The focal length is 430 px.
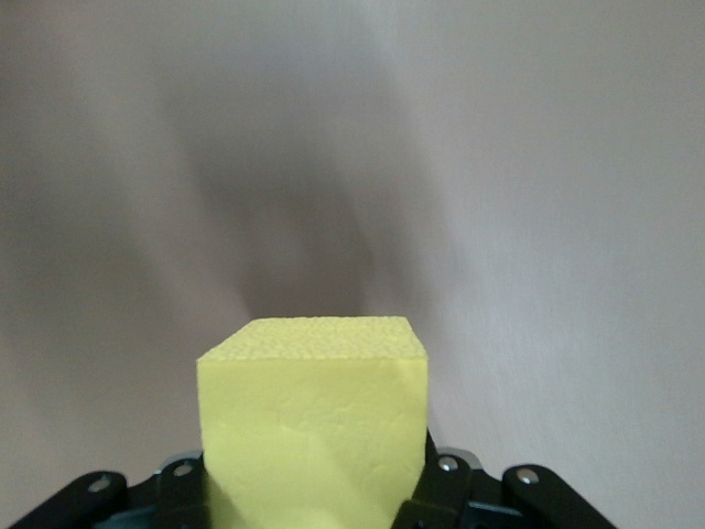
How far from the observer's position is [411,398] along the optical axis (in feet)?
0.337

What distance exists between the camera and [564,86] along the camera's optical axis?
0.218 meters

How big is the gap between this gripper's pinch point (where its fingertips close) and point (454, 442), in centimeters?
10.9

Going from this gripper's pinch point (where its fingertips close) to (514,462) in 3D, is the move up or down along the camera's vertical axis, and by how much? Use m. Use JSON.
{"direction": "down", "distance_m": 0.050}

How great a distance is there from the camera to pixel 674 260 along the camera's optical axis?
0.716 ft

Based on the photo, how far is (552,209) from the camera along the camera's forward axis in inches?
8.81

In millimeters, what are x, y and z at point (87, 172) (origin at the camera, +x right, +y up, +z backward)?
(-161, 57, -255)

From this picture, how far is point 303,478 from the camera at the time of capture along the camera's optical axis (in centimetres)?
10.5

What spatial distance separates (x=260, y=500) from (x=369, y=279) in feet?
0.478

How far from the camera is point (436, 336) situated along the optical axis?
237mm

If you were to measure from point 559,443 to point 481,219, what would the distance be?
13.1cm

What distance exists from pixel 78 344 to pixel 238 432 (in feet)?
0.706

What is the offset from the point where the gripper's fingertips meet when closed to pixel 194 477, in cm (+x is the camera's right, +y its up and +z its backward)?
(-3.1, 0.5, 5.5)

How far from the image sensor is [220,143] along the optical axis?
9.57 inches

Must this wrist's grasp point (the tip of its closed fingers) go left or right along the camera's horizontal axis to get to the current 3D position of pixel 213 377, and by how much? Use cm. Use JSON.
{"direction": "left", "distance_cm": 2.4}

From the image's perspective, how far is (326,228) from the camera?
24.0 cm

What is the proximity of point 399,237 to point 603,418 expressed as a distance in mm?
148

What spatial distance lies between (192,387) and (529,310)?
0.201m

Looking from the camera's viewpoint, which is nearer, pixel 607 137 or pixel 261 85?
pixel 607 137

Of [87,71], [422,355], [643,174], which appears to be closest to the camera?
[422,355]

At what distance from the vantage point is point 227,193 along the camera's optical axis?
0.245 m

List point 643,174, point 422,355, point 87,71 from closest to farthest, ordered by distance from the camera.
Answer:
point 422,355 → point 643,174 → point 87,71

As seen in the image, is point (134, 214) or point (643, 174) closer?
point (643, 174)

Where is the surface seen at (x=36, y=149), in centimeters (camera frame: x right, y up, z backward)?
(-19.4, 7.1, -25.8)

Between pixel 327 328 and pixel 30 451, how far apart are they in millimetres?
261

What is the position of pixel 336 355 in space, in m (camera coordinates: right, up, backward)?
(-0.005, -0.022, -0.105)

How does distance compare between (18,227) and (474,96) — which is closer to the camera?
(474,96)
